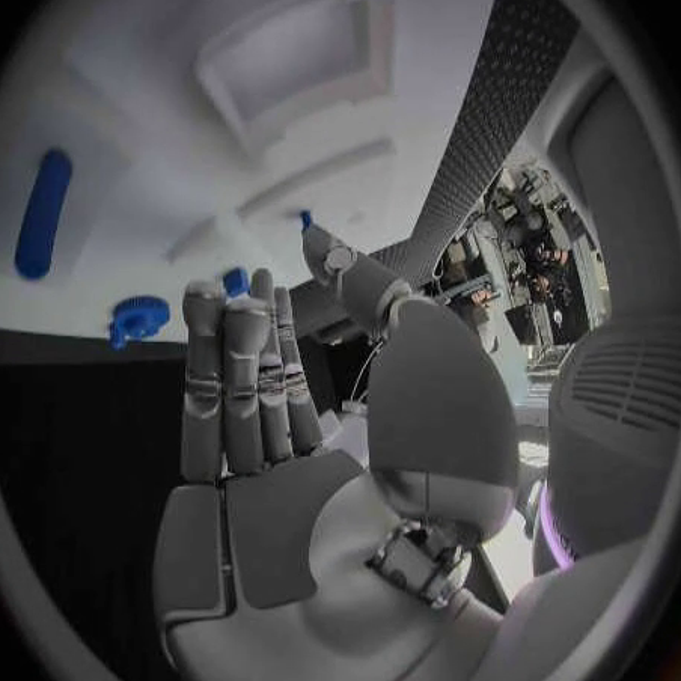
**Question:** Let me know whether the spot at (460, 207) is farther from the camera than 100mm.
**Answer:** yes

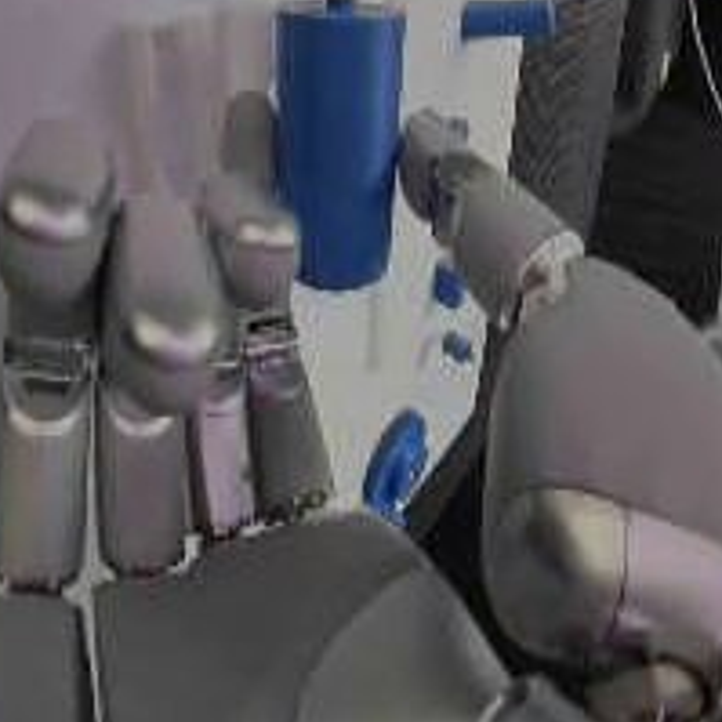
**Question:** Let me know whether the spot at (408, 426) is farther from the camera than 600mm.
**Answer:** no

